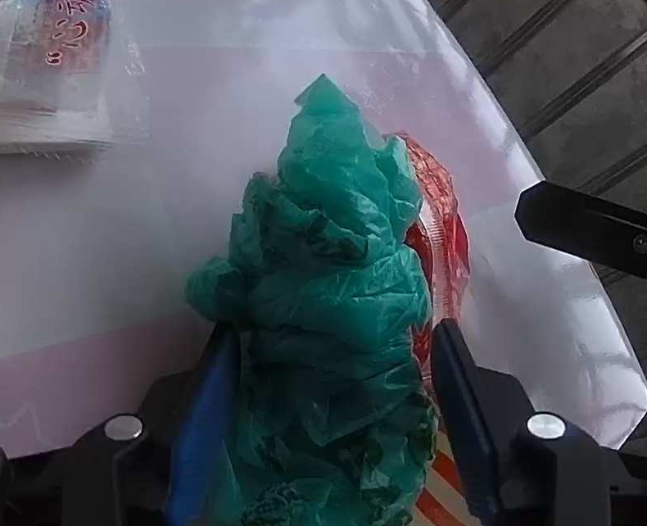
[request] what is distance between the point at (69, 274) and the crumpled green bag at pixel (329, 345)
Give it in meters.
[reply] 0.078 m
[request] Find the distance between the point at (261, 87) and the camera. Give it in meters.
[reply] 0.197 m
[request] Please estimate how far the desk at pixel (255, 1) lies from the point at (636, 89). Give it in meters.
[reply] 0.821 m
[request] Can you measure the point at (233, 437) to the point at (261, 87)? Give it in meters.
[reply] 0.141 m
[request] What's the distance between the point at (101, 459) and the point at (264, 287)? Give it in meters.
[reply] 0.054 m
